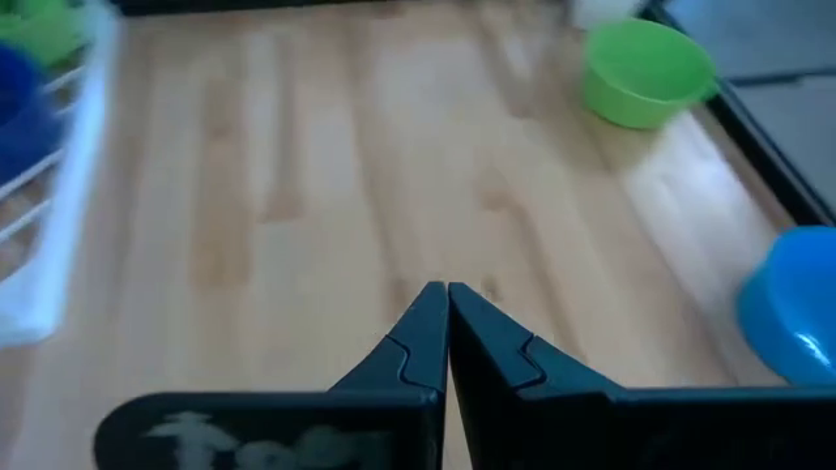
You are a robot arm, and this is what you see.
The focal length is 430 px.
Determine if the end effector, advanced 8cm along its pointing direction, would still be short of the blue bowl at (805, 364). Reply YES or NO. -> YES
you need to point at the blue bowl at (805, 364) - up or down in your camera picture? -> down
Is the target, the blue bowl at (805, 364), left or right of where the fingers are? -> right
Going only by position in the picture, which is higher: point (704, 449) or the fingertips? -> the fingertips
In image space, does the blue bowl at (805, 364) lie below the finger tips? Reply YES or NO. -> YES
